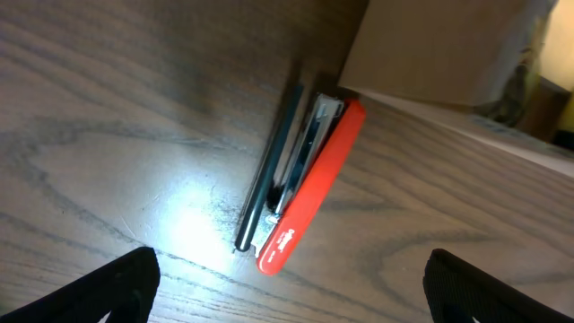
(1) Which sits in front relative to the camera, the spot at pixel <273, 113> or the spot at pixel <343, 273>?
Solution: The spot at pixel <273, 113>.
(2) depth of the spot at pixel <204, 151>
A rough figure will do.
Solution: 15 centimeters.
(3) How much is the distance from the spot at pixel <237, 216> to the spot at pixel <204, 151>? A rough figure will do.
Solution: 4 centimeters.
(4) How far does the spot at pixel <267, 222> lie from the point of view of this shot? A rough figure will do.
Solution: 15 centimeters.
